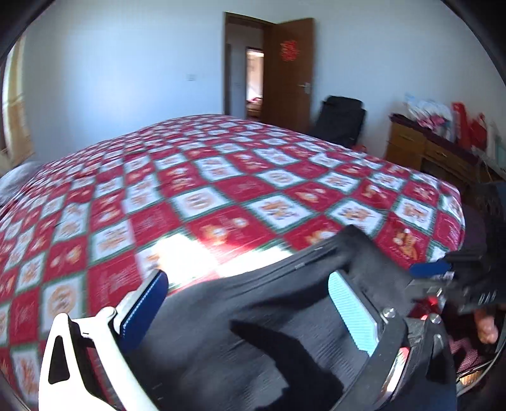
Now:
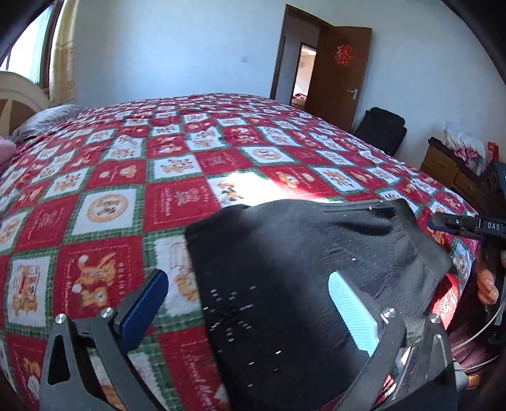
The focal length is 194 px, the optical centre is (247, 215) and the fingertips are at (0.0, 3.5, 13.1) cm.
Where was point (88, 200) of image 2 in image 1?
[46, 294]
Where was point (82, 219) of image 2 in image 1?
[46, 315]
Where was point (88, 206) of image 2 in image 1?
[47, 301]
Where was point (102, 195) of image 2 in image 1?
[56, 288]
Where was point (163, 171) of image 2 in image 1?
[101, 249]
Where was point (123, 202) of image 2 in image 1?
[72, 293]
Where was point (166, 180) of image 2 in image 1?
[103, 261]
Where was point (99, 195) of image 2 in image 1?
[53, 288]
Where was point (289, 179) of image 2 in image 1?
[217, 233]
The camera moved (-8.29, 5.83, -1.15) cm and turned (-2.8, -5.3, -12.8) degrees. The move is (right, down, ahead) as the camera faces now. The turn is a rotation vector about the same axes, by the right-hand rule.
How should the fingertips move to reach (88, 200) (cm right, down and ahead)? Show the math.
Match in image 1: (46, 294)
Lens distortion: too large to triangulate
Estimated depth ~ 18.2 cm
Right of the camera ~ -19.9 cm
Down from the camera ~ -1.9 cm
Offset = (right, down, depth) - fingertips = (-19.9, -1.9, 18.2) - (0.0, 3.5, 13.1) = (-19.9, -5.4, 5.1) cm
Would closing now pinch that exact spot? no
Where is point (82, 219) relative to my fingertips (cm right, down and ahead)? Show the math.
Match in image 1: (46, 315)
Lens distortion: too large to triangulate
Estimated depth ~ 15.6 cm
Right of the camera ~ -18.2 cm
Down from the camera ~ 0.5 cm
Offset = (right, down, depth) - fingertips = (-18.2, 0.5, 15.6) - (0.0, 3.5, 13.1) = (-18.2, -3.0, 2.5) cm
Would closing now pinch that exact spot? no
